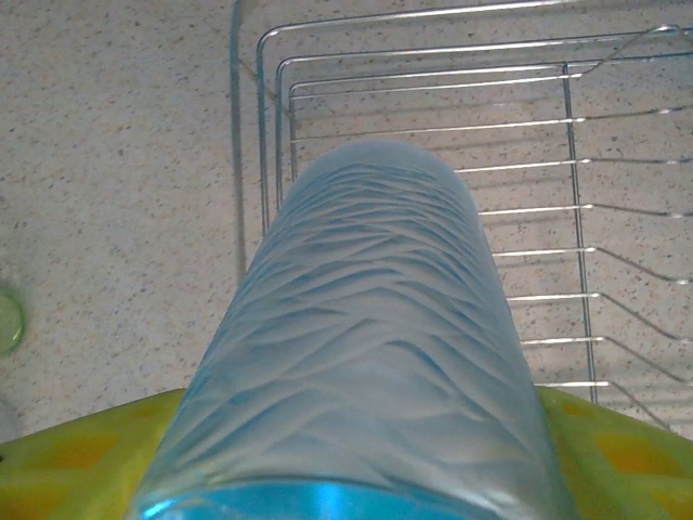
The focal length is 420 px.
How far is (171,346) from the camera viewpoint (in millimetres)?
321

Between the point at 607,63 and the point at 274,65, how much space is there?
255 millimetres

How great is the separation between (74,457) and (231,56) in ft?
1.067

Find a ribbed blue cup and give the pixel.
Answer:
(368, 358)

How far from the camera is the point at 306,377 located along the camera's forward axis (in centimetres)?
7.1

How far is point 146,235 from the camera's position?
32.6 centimetres

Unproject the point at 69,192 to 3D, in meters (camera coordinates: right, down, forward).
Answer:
(-0.219, -0.053, 0.330)

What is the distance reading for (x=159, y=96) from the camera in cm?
33.0

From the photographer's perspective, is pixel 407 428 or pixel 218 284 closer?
pixel 407 428

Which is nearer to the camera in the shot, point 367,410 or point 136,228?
point 367,410

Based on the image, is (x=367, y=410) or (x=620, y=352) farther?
(x=620, y=352)

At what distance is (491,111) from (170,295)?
282mm

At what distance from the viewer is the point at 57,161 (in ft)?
1.088

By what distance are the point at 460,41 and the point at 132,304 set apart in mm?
324

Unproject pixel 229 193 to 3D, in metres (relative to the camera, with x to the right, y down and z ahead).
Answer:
(-0.090, -0.051, 0.324)

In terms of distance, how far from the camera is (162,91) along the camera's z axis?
33.1 cm

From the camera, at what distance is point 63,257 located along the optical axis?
328 millimetres

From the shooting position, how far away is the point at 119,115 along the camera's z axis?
0.331 m
